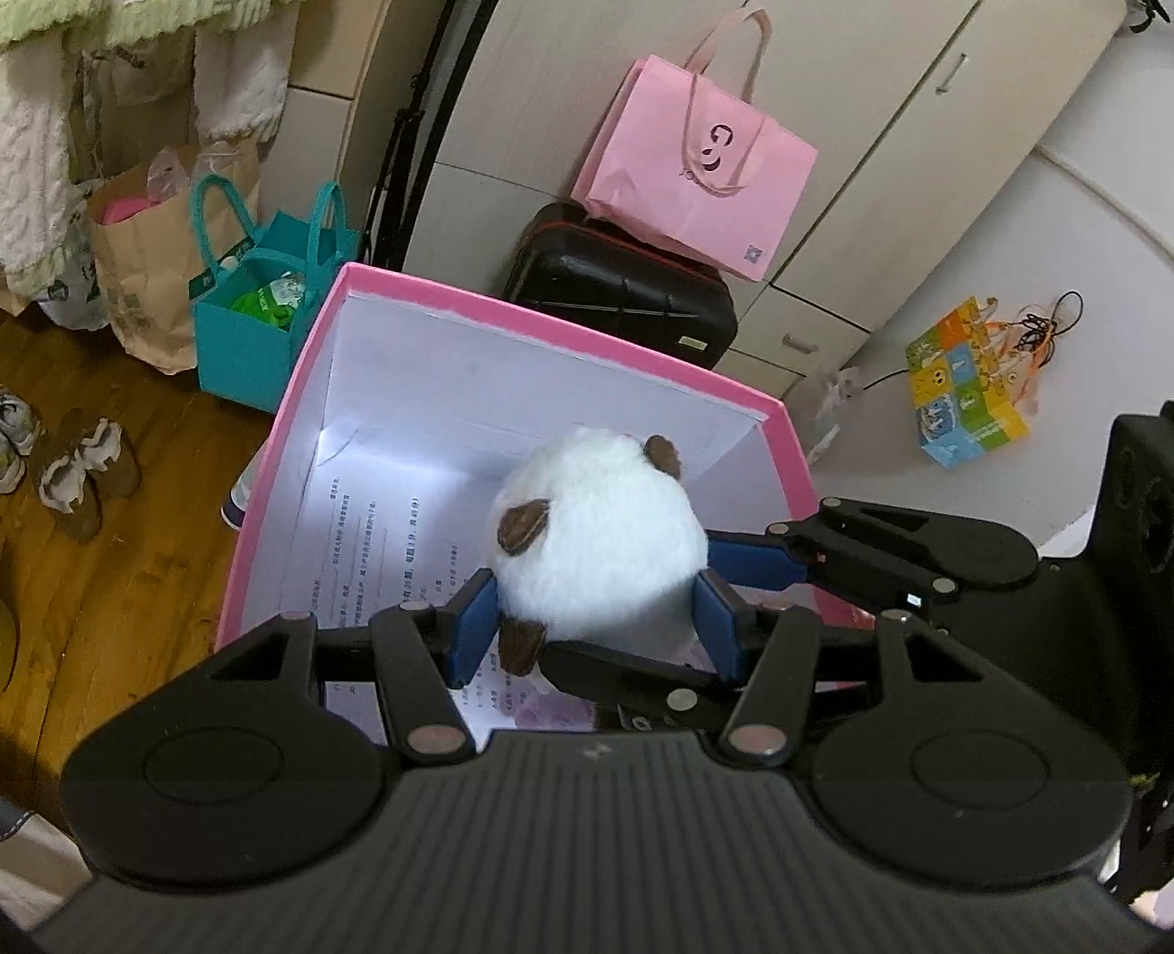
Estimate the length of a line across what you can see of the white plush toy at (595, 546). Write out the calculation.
Physical span ≈ 5.9 cm
Endpoints: (490, 558), (705, 535)
Span in pixels = sqrt((705 - 490)^2 + (558 - 535)^2) = 216 px
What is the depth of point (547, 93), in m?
0.70
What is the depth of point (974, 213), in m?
0.88
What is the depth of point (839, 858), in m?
0.04
